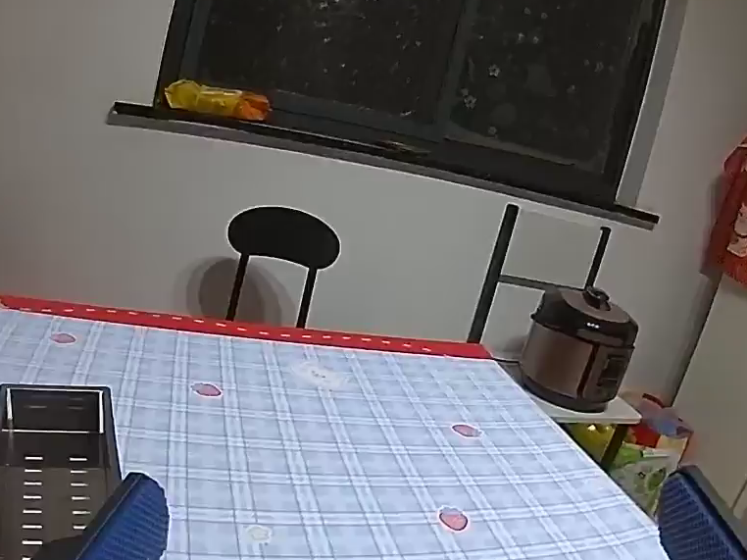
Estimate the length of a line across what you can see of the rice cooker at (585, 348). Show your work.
Physical span ≈ 26.8 cm
Endpoints: (530, 329), (628, 364)
Apparent span = sqrt((628 - 530)^2 + (364 - 329)^2) = 104 px
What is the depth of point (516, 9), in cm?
157.6
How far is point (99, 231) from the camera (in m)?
1.307
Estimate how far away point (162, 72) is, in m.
1.254
